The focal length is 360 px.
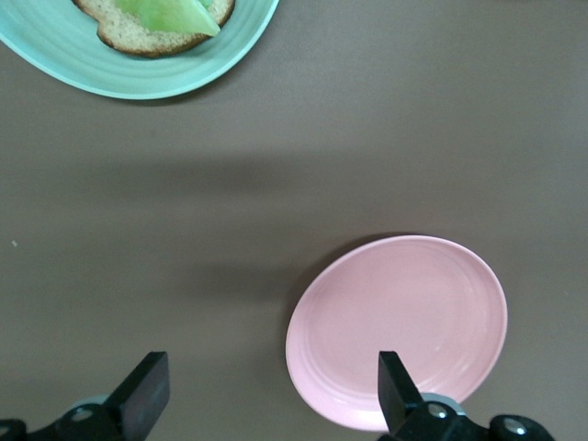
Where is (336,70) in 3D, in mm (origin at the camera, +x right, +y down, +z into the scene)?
(29, -112, 257)

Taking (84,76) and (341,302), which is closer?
(84,76)

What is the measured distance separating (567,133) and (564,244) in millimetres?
102

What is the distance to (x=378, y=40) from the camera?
0.25m

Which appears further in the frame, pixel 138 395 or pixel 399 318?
pixel 399 318

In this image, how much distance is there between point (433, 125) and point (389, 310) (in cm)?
16.5

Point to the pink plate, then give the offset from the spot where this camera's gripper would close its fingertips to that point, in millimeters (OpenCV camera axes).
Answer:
[398, 332], offset (105, 38, 168)

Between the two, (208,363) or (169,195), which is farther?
(208,363)

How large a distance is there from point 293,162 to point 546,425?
40.7 cm

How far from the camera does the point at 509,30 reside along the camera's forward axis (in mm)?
261

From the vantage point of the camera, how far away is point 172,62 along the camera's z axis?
234mm

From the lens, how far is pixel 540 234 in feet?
1.04

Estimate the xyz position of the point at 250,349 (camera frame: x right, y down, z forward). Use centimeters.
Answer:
(-4.2, 11.3, 32.1)

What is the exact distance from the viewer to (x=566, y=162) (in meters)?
0.30

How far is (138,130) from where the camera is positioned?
0.834 ft

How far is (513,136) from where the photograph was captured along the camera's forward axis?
28.6 cm

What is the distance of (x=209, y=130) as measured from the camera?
0.26 meters

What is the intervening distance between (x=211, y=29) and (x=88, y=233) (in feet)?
0.59
